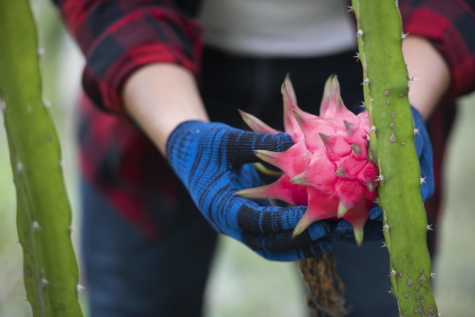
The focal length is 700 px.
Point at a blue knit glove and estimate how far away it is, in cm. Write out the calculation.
Pixel: (229, 175)
Endpoints: (178, 126), (305, 256)
Apparent size = sqrt((305 - 178)^2 + (256 - 126)^2) = 182 px
Physical size: about 17.8 cm
Distance = focal length * physical size / apparent size = 700 * 17.8 / 182 = 68.5 cm
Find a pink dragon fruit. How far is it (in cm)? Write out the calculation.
Pixel: (320, 161)
Endpoints: (288, 75), (359, 246)
Apparent size = sqrt((359 - 288)^2 + (246 - 75)^2) = 185 px
Physical size: about 16.2 cm
Distance = focal length * physical size / apparent size = 700 * 16.2 / 185 = 61.3 cm
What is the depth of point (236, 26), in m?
0.97
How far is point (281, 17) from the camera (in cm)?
95.4
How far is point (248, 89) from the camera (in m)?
0.98
